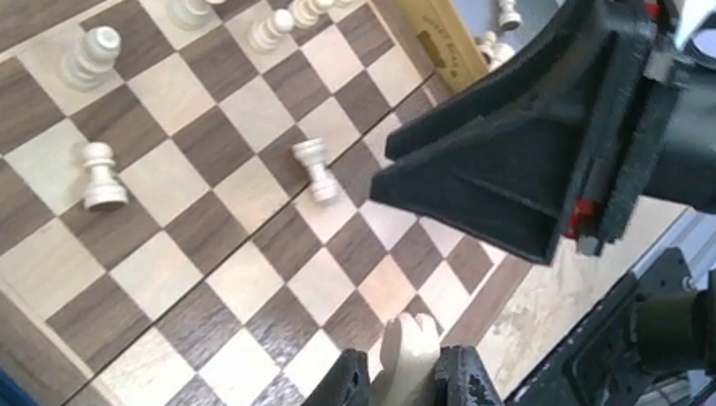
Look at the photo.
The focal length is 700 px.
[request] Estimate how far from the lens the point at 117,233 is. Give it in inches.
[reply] 12.3in
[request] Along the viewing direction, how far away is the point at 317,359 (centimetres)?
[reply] 35.5cm
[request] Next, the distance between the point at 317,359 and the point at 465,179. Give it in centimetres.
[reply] 13.5cm
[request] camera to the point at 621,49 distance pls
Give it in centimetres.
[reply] 22.1cm
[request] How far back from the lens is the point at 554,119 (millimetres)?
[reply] 247mm
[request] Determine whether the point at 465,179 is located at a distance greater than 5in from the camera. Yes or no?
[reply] Yes
